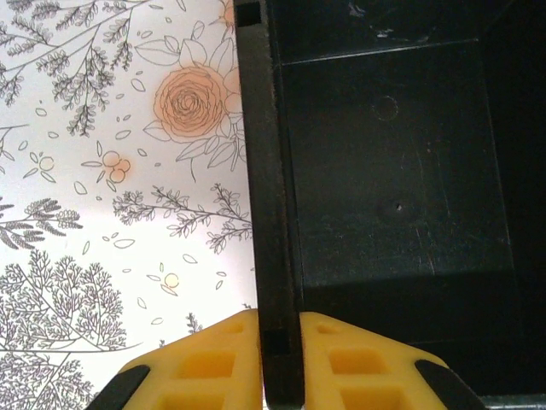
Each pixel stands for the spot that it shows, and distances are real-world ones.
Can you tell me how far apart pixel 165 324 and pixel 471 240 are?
152 millimetres

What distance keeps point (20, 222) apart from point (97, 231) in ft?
0.147

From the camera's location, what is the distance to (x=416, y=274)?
0.151 metres

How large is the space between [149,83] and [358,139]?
11.4cm

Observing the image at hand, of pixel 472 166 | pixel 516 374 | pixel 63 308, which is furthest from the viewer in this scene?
pixel 63 308

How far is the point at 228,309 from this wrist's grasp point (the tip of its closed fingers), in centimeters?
7.8

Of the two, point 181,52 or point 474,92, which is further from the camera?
point 181,52

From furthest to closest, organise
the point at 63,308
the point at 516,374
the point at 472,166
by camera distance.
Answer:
the point at 63,308, the point at 472,166, the point at 516,374

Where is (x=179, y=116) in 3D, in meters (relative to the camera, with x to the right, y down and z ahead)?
(-0.051, -0.047, 0.175)

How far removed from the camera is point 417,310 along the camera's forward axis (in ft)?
0.495

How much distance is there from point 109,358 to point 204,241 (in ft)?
0.253

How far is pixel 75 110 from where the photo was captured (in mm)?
180

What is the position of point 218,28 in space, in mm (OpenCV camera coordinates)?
(-31, -95, 177)

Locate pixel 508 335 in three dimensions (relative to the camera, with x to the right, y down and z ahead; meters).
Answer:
(0.104, 0.058, 0.147)

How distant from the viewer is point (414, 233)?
152 mm

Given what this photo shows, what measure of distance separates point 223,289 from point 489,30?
172 millimetres

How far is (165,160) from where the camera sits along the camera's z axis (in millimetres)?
174

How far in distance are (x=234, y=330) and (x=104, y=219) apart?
0.127 m

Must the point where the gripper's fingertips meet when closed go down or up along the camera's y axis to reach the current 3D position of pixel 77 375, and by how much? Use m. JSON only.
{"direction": "down", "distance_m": 0.053}

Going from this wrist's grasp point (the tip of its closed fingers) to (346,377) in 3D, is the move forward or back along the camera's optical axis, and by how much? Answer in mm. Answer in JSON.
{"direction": "back", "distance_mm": 33}

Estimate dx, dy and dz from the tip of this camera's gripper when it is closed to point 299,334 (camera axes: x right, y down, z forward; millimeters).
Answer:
(4, -2, -11)

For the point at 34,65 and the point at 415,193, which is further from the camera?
the point at 34,65

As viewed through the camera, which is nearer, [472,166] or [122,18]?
[472,166]

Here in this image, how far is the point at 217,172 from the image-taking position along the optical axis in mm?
171

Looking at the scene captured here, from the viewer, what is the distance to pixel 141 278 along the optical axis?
17.0cm

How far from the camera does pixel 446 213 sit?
0.152m

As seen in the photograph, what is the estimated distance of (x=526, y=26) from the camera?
13.0cm
